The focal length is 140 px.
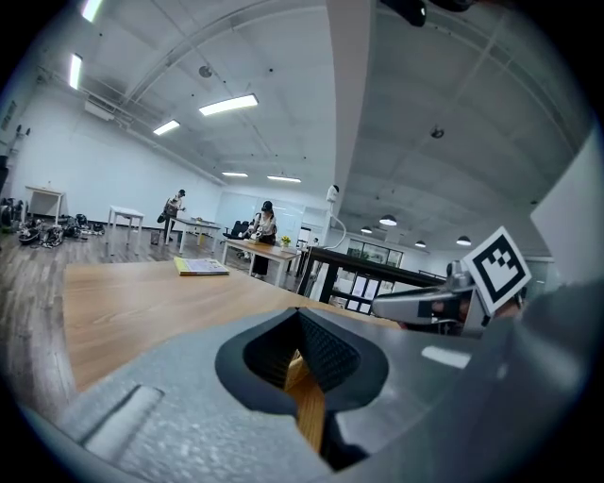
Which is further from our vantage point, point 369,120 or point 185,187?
point 185,187

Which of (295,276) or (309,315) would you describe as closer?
(309,315)

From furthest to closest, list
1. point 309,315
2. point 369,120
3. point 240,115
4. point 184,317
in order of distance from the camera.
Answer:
1. point 240,115
2. point 369,120
3. point 184,317
4. point 309,315

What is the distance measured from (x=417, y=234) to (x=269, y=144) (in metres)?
6.856

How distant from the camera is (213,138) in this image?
147.24 inches

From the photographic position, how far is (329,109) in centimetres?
232.0

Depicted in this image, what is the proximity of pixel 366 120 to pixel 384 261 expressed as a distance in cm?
542.2

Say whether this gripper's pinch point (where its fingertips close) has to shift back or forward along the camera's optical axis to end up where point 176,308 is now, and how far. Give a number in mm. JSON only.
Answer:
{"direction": "forward", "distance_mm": 212}

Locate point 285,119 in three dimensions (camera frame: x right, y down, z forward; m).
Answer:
(-0.291, -2.878, 2.827)

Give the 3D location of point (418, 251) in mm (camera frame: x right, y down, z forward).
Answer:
(5478, 568, 5325)

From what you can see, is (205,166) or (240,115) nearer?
(240,115)

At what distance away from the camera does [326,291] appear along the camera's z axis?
0.848 metres

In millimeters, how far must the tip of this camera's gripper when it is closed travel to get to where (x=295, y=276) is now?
3934

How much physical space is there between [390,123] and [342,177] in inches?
64.90

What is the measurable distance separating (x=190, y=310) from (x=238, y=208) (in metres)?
5.941

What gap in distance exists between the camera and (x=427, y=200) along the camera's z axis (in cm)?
382.8

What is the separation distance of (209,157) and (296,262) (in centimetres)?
563.5

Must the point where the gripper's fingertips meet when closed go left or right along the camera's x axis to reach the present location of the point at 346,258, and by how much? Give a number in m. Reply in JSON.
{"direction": "right", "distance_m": 0.291}

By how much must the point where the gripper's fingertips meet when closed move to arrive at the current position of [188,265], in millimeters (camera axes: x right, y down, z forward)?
(-565, 83, 507)

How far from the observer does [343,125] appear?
1091 mm

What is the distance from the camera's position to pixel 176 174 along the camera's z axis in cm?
390.4

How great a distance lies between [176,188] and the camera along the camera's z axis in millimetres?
3973

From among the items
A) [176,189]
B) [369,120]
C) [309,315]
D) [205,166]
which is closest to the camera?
[309,315]

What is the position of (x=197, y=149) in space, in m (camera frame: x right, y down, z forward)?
(-3.818, -3.428, 4.259)

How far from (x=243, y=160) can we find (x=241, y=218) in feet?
7.810

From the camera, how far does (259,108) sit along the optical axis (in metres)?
2.552

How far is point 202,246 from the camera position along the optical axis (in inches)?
155.63
